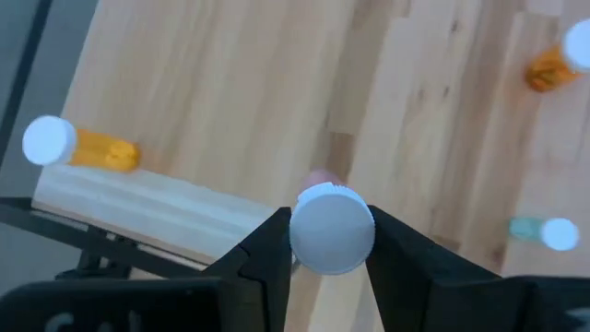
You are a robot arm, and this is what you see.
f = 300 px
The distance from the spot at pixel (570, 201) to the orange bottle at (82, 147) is 42.5 cm.
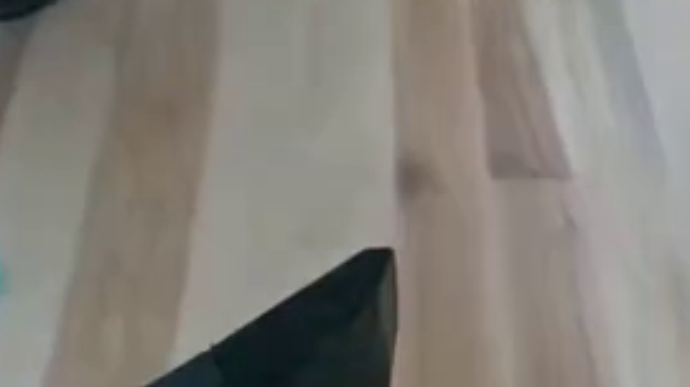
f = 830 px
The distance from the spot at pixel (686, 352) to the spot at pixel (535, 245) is 7.8 cm.
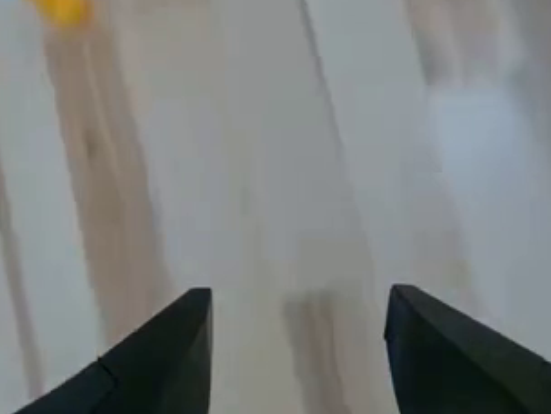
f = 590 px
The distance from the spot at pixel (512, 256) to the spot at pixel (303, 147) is 10.4 cm.
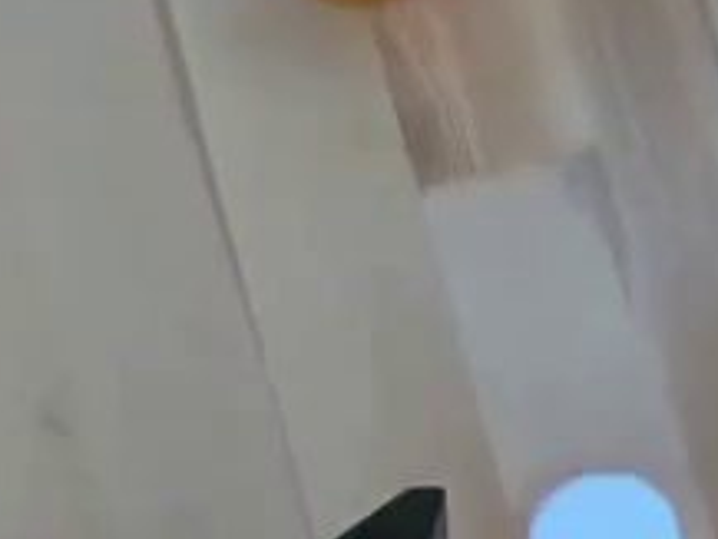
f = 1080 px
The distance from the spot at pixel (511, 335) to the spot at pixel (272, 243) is 5.9 cm.
